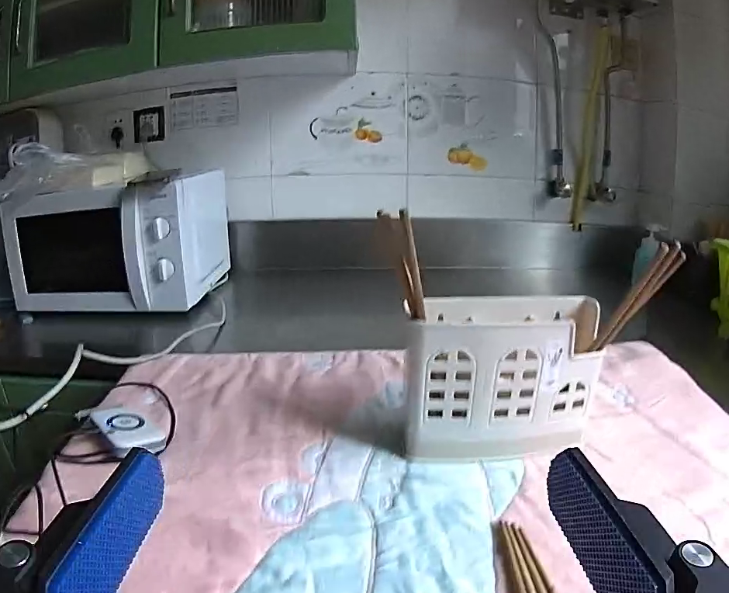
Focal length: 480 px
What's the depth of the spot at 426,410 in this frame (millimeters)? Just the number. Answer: 424
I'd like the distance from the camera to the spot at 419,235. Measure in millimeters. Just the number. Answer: 1173
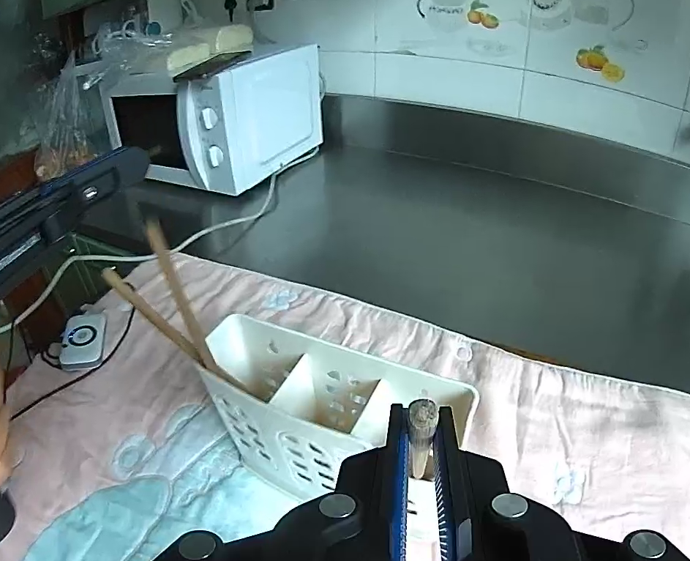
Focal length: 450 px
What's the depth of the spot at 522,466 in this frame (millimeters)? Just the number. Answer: 365
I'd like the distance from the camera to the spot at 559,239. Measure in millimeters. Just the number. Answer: 690
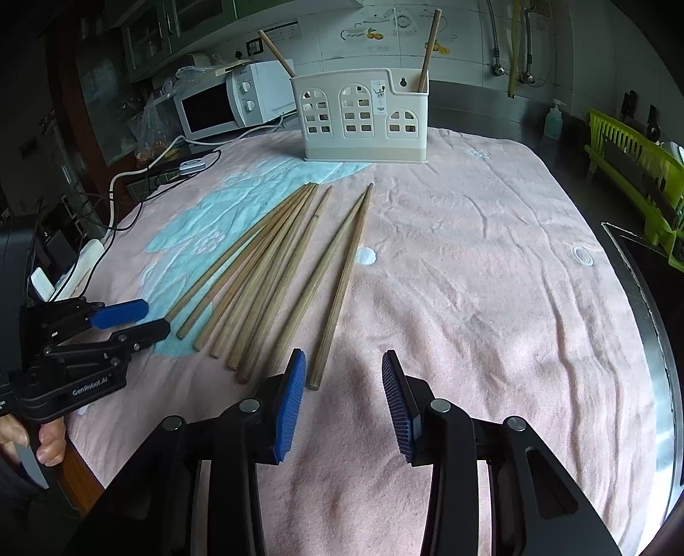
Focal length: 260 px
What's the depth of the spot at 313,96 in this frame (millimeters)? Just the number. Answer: 300
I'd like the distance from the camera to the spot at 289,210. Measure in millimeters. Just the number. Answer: 272
